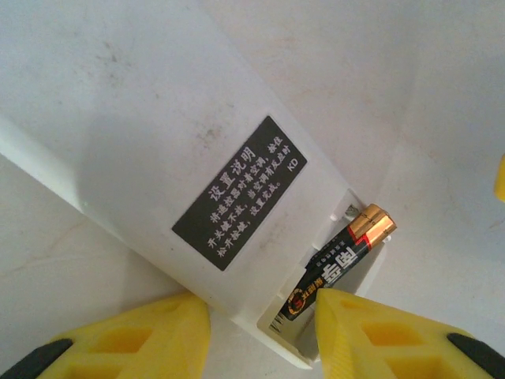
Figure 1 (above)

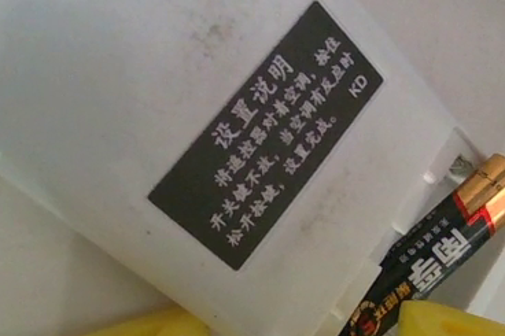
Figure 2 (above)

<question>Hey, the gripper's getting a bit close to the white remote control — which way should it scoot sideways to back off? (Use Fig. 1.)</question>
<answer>Right.</answer>
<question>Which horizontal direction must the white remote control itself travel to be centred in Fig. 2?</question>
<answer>Right.</answer>
